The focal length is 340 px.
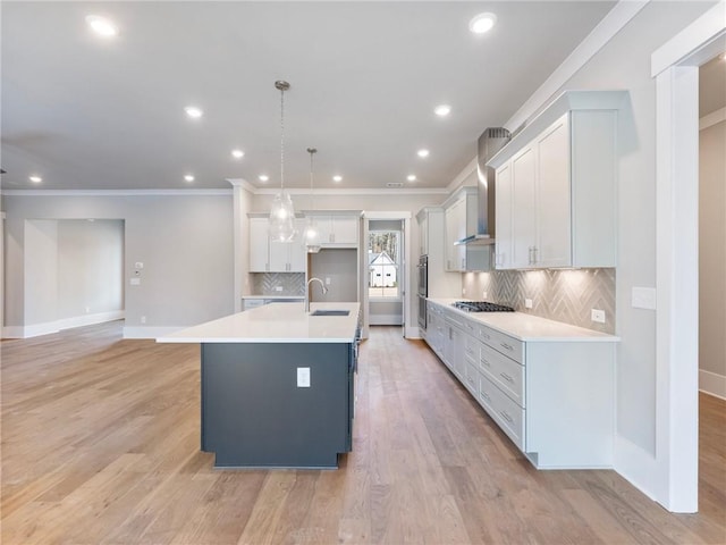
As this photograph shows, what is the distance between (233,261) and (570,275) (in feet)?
19.3

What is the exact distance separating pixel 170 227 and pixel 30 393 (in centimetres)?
384

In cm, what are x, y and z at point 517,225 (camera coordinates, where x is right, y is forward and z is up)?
(136, 296, 41)

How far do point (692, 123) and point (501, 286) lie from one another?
2599 millimetres

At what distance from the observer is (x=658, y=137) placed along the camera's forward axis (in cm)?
186

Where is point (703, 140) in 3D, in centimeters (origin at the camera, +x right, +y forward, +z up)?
(366, 361, 142)

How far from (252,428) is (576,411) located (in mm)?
2169

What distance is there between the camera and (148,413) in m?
3.16

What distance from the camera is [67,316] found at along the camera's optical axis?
305 inches

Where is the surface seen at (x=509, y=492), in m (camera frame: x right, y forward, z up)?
(0.88, 2.01, -1.31)

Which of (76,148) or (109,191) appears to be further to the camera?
(109,191)

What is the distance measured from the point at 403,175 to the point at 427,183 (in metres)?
0.73

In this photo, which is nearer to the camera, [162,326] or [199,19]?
[199,19]

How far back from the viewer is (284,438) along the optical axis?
2271 mm

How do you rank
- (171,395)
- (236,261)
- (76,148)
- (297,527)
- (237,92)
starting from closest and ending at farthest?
(297,527)
(237,92)
(171,395)
(76,148)
(236,261)

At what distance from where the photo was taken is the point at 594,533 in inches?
66.1

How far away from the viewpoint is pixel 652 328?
1.91m

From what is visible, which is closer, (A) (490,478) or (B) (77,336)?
(A) (490,478)

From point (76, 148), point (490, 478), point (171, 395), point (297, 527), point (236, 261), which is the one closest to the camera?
point (297, 527)

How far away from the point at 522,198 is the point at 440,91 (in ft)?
3.98

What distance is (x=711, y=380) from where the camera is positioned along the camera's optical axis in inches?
134

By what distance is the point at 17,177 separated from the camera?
5871 mm

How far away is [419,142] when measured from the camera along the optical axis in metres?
4.28
